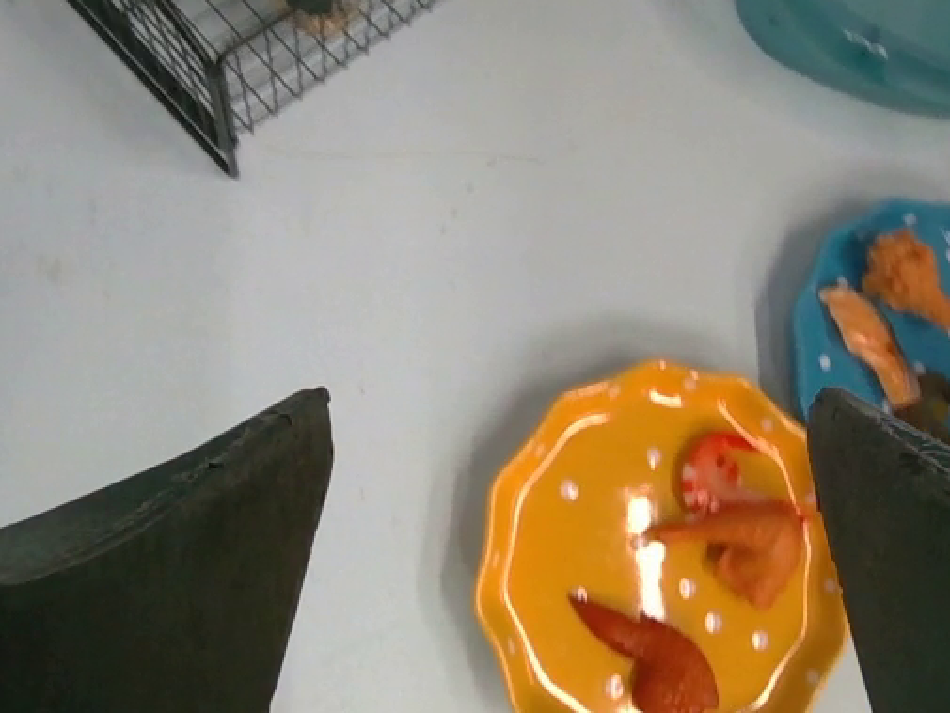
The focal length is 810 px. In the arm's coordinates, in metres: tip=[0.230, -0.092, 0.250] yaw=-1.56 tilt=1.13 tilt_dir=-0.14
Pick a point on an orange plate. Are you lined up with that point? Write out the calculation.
Orange plate: pixel (585, 486)
Spot straight below the gripper: (416, 470)
Offset right in the picture ≈ 0.081 m
Offset up in the picture ≈ -0.007 m
Picture right, in the arm's axes = (cos(yaw), sin(yaw)) = (cos(-1.56), sin(-1.56)) = (0.011, -1.000)
Picture up, in the arm's axes = (-sin(yaw), cos(yaw)) = (1.000, 0.011)
Move = offset right × picture right + offset up × picture up = 0.081 × (0.011, -1.000) + (-0.007) × (1.000, 0.011) = (-0.006, -0.081) m
Goal = tip + move = (0.230, -0.092) + (-0.006, -0.081) = (0.224, -0.173) m
Distance to move = √((-0.006)² + (-0.081)²) = 0.081 m
Lined up (within 0.02 m)? 0.081 ≥ 0.02, so no
